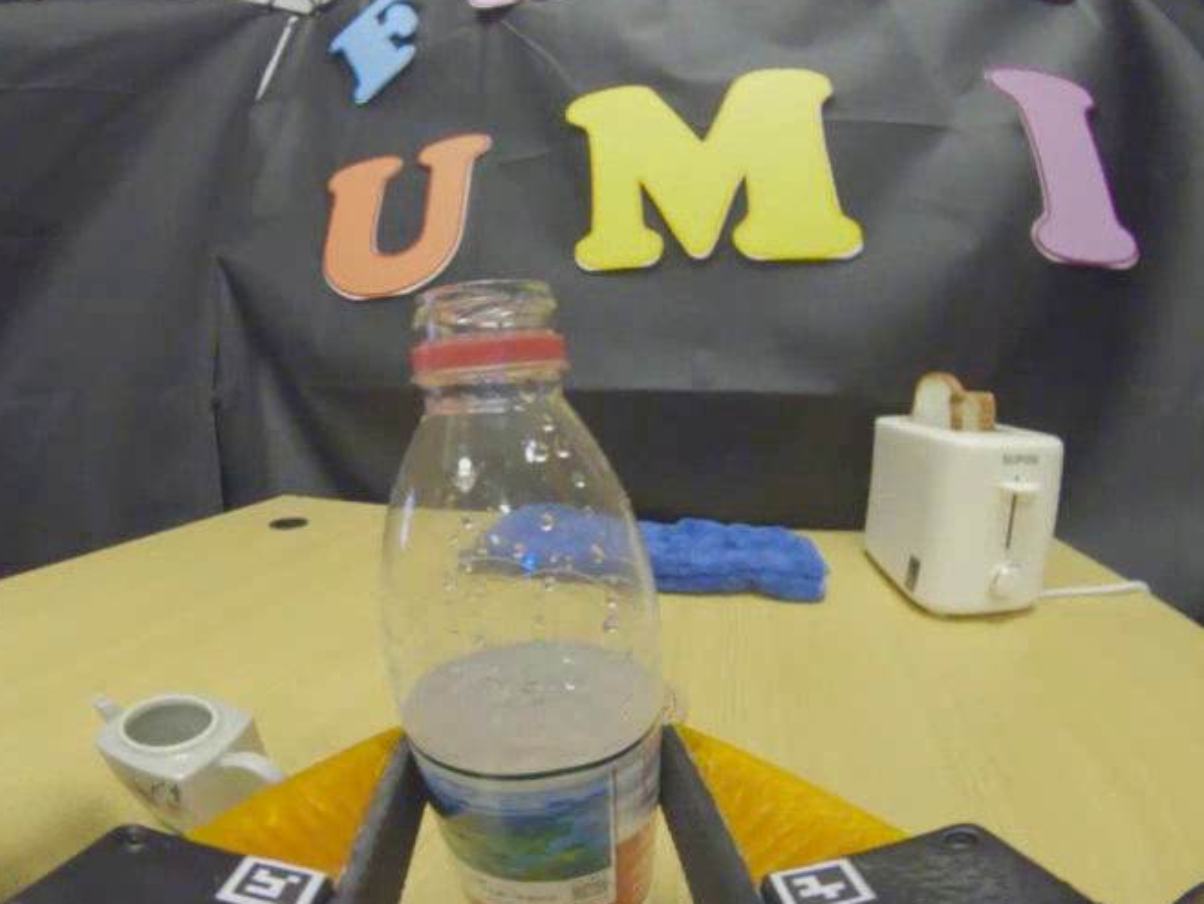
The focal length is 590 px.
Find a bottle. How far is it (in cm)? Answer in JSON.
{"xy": [516, 571], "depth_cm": 10.4}
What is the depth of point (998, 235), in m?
0.469
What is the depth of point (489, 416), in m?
0.109
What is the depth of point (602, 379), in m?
0.724
